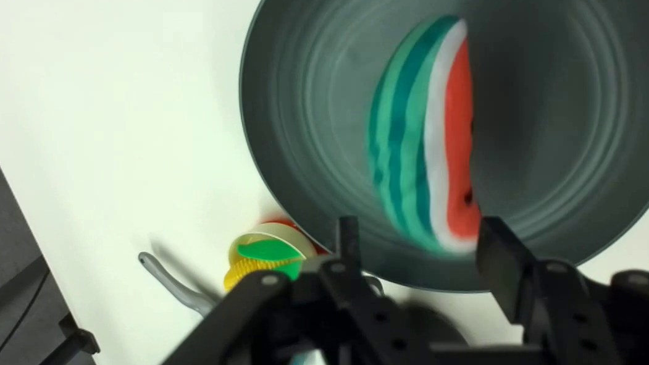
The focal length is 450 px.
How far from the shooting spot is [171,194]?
436mm

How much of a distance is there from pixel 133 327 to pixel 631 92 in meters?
0.60

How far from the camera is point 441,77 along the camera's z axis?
0.19m

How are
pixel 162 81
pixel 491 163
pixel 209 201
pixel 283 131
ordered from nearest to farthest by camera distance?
pixel 491 163 < pixel 283 131 < pixel 162 81 < pixel 209 201

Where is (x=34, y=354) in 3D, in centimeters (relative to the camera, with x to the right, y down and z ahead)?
(-75.1, 44.5, 118.4)

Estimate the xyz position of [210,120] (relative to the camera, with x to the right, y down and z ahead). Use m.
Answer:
(-0.092, -0.051, 0.371)

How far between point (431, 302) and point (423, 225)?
19.7cm

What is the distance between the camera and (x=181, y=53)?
0.35 meters

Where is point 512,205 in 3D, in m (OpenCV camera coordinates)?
(0.128, 0.016, 0.308)

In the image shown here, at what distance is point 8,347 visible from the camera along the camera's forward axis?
1.13m

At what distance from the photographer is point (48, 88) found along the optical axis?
415mm

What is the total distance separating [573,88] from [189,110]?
27.8 cm

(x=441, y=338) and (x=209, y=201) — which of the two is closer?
(x=441, y=338)

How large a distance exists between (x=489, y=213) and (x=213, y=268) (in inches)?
11.32

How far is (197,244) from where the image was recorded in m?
0.46

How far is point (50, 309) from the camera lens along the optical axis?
3.982 feet

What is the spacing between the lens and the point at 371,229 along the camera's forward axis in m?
0.36

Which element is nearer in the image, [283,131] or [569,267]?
[569,267]

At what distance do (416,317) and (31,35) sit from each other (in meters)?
0.41

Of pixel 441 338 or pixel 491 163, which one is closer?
pixel 491 163

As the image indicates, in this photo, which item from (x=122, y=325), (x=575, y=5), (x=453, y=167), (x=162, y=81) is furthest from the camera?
(x=122, y=325)

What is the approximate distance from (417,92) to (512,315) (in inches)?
3.89

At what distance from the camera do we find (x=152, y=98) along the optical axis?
380 mm
